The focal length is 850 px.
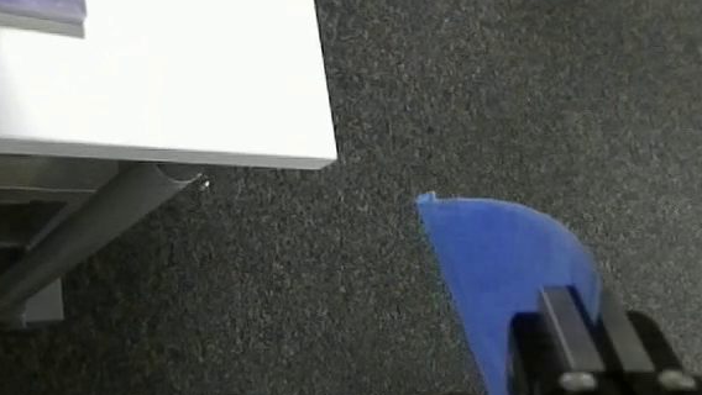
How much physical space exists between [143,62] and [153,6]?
4.1cm

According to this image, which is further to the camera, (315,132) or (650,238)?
(650,238)

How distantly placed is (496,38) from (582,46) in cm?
31.0

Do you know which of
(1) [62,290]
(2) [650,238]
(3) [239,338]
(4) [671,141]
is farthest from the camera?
(4) [671,141]

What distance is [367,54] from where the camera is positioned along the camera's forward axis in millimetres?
1697

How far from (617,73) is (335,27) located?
0.873m

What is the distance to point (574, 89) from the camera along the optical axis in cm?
204.5

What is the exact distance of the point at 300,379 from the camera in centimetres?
139.1

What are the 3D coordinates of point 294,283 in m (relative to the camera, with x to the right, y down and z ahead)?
(-0.093, 0.147, 1.440)

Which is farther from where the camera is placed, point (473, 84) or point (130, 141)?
point (473, 84)

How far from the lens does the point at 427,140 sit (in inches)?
67.67

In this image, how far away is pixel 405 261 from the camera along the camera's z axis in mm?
1590

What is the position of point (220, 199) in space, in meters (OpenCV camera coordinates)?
(-0.212, 0.004, 1.416)

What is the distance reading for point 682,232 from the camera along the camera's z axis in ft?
6.987

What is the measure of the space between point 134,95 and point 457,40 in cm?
139.8

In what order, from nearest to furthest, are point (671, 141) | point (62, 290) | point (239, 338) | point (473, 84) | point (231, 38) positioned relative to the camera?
point (231, 38)
point (62, 290)
point (239, 338)
point (473, 84)
point (671, 141)

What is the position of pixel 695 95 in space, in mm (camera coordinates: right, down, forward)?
(980, -290, 2355)

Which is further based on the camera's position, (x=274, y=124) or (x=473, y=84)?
(x=473, y=84)

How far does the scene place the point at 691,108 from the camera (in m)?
2.325

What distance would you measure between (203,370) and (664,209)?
52.43 inches

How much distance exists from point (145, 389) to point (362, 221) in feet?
1.672

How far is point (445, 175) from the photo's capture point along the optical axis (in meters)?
1.716

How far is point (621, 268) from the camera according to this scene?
1941 mm
